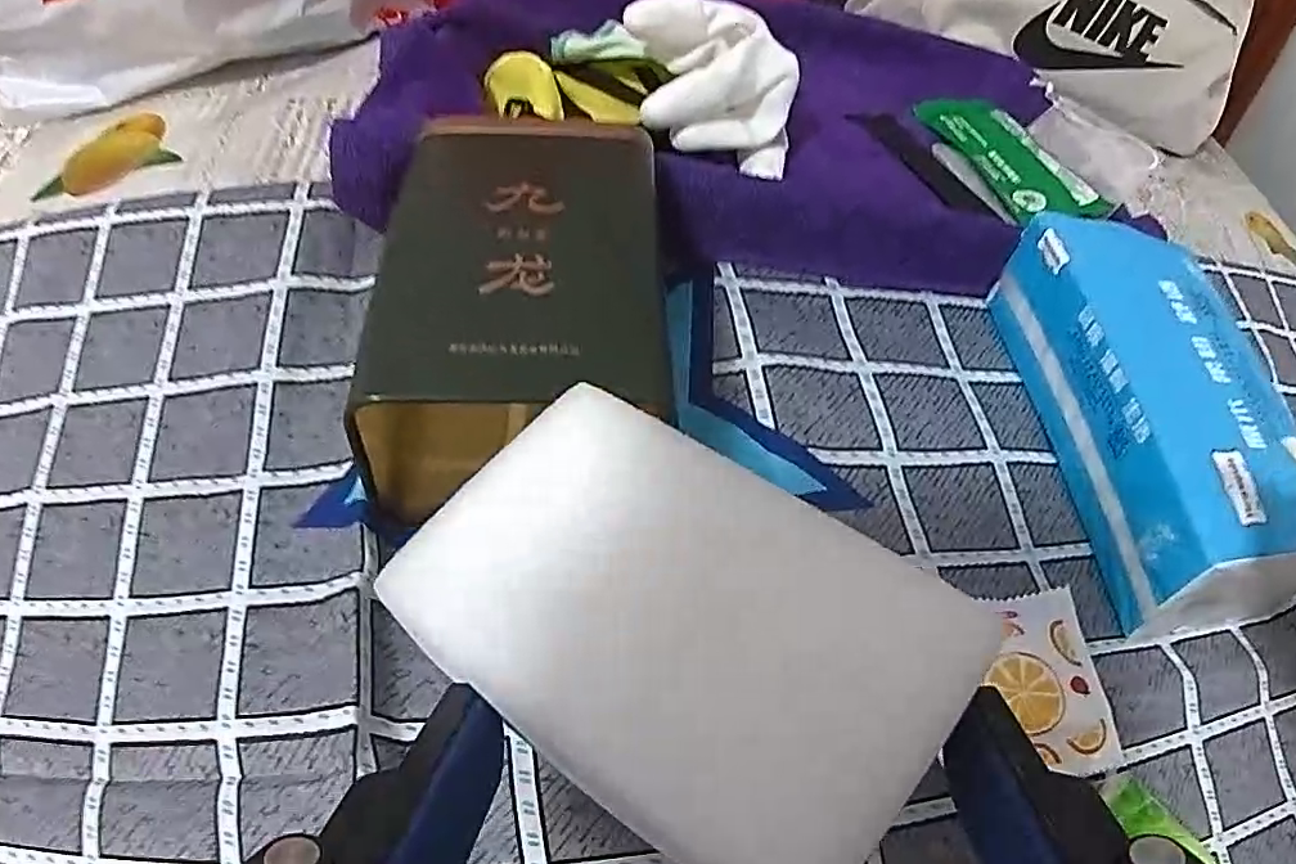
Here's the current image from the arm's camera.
Distance of the white foam block from the lens? Answer in a sentence.

The camera depth at the white foam block is 4.1 in.

What width must the gripper clear to close on the white foam block? Tell me briefly.

The white foam block is approximately 2.0 in in width.

